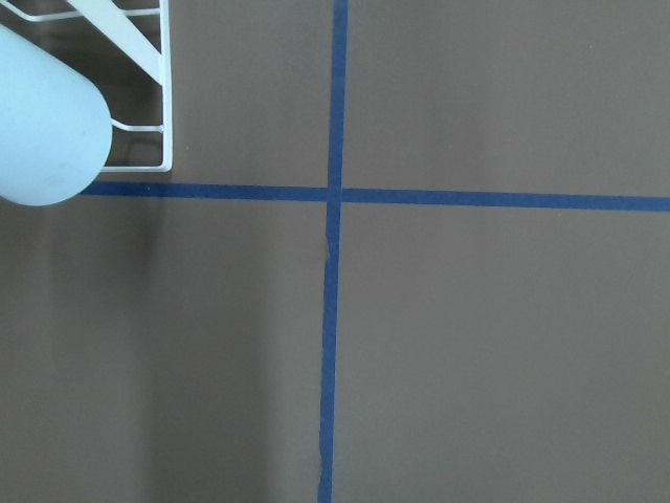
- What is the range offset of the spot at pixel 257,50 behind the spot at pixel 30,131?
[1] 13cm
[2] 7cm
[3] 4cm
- 1
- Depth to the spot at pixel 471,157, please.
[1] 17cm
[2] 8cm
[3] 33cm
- 3
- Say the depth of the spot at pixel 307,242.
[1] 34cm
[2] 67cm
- 1
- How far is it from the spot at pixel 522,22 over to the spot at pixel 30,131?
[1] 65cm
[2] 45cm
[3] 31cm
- 3
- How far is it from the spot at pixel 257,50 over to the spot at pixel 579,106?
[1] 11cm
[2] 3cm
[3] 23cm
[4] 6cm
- 3
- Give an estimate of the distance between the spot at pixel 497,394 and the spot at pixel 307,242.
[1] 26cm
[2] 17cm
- 2
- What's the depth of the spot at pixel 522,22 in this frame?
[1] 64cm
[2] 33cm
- 2
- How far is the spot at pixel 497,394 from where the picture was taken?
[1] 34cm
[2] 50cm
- 1
